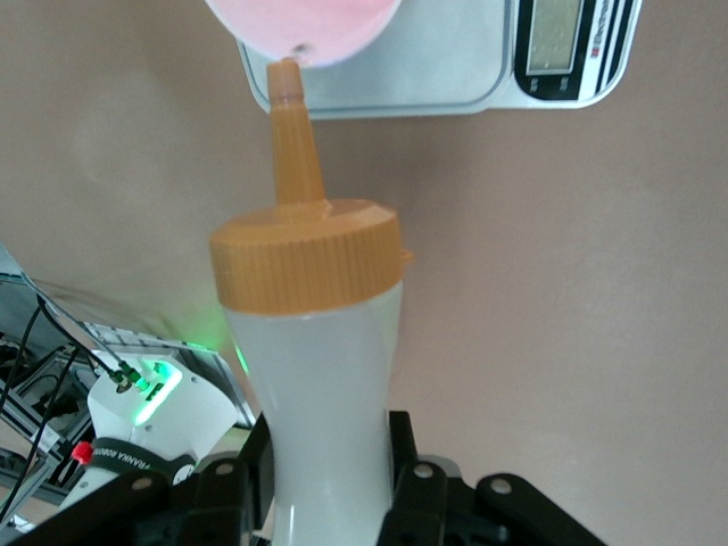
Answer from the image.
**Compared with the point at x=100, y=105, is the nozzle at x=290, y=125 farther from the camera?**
no

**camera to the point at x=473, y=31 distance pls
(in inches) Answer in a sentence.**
The z-distance from the camera to the point at x=473, y=31 is 8.1 inches.

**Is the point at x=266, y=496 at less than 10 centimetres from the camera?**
no

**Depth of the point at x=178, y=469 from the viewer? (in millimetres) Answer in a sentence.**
The z-distance from the camera to the point at x=178, y=469 is 530 millimetres.

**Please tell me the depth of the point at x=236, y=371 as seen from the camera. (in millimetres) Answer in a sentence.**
The camera is separated from the point at x=236, y=371 by 567 millimetres.

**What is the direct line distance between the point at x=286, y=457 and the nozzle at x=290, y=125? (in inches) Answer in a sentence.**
The point at x=286, y=457 and the nozzle at x=290, y=125 are 3.4 inches apart.

